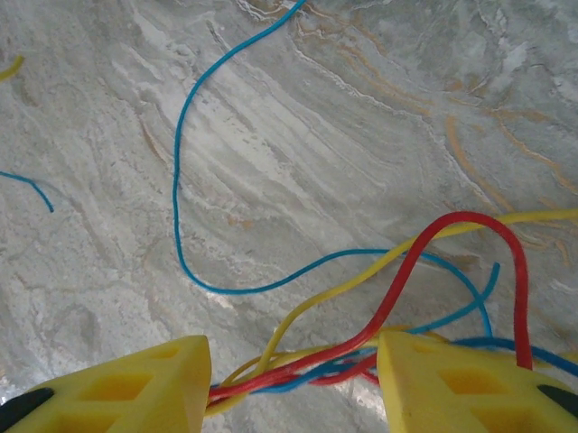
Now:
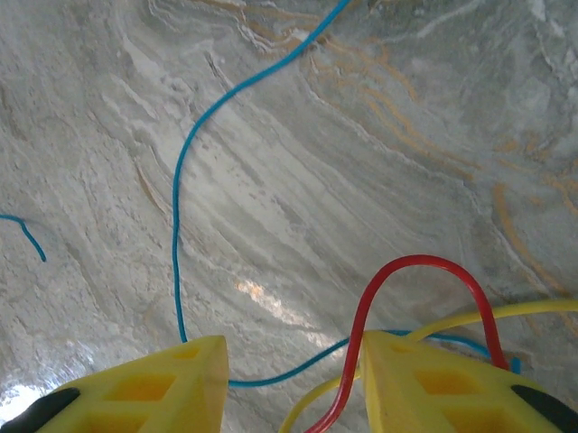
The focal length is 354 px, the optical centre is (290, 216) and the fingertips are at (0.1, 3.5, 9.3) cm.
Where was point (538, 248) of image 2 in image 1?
[482, 166]
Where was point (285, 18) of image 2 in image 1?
out of view
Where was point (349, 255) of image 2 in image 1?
[328, 185]
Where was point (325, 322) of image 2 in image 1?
[308, 246]
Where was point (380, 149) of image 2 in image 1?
[354, 94]
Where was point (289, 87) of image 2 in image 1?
[279, 47]
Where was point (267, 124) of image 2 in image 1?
[260, 79]
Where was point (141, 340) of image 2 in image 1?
[138, 282]
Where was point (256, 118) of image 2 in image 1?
[251, 75]
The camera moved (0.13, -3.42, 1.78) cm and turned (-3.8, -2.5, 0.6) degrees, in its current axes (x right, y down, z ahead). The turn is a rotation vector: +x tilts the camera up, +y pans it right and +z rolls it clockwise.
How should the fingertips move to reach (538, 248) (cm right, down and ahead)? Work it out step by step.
In image 1: (482, 166)
Lens distortion: small
With the camera's turn undone = (482, 166) rotated by (3.8, 2.5, -0.6) degrees = (504, 138)
Disparity in y = 138 - 248 = -110 px
Pixels from centre = 138 - 216 = -78 px
Depth = (focal length × move down - pixels from centre × move ahead) / disparity = (354 × (-3.42) - (-78) × 1.78) / (-110) = (-1210.68 - (-138.84)) / (-110) = -1071.84 / (-110) = 9.7 cm
Right of the camera = (x - centre x) × depth / focal length = (538 - 290) × 9.7 / 354 = 6.8 cm
Down from the camera = (y - centre y) × depth / focal length = (248 - 216) × 9.7 / 354 = 0.9 cm
From the fingertips = (right, down, depth) - fingertips = (6.8, 0.9, 9.7) - (0.1, 3.5, 9.3) = (6.7, -2.6, 0.4) cm
Between the fingers? no
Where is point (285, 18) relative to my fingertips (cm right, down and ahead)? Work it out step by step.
In image 1: out of view, so can't triangulate
Estimated depth ≈ 12.0 cm
Right of the camera = (x - centre x) × depth / focal length = (285 - 290) × 12.0 / 354 = -0.2 cm
Down from the camera = (y - centre y) × depth / focal length = (18 - 216) × 12.0 / 354 = -6.7 cm
From the fingertips = (right, down, depth) - fingertips = (-0.2, -6.7, 12.0) - (0.1, 3.5, 9.3) = (-0.3, -10.2, 2.7) cm
Between the fingers? no
